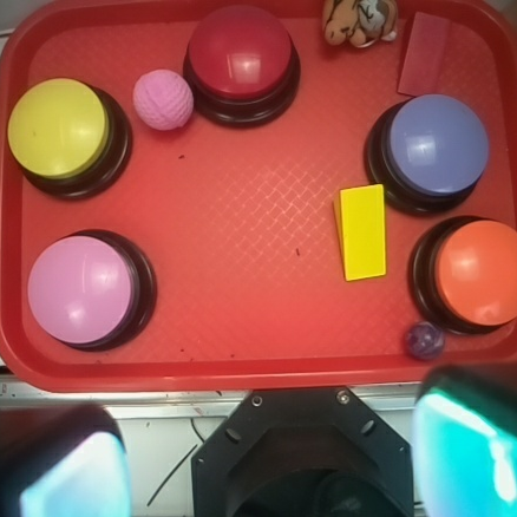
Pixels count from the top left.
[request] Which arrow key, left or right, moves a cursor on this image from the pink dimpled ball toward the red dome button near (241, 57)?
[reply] Right
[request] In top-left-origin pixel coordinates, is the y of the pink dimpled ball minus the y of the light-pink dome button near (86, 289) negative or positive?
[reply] Negative
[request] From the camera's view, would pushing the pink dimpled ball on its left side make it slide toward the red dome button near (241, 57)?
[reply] Yes
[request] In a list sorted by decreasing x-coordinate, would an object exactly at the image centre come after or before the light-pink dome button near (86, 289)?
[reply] Before
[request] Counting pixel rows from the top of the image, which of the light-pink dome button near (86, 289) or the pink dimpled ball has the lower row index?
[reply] The pink dimpled ball
